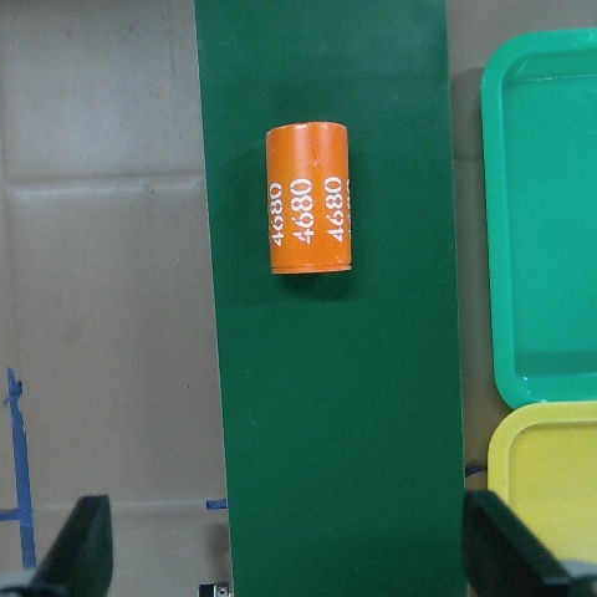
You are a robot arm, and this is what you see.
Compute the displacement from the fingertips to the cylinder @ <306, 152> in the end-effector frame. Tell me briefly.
It needs 2.3 centimetres right, 12.3 centimetres up and 16.4 centimetres forward.
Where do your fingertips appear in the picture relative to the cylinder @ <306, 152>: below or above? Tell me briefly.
The fingertips appear below the cylinder @ <306, 152> in the picture.
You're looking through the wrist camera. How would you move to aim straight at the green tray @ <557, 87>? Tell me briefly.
Jog 21.2 centimetres right and 18.5 centimetres up.
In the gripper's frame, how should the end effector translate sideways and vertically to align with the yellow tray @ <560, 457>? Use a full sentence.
It's 22.5 centimetres right and 8.5 centimetres down in the gripper's frame.
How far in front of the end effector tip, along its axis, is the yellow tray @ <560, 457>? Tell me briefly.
Around 26.0 centimetres forward.
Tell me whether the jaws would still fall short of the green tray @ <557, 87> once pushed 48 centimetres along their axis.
no
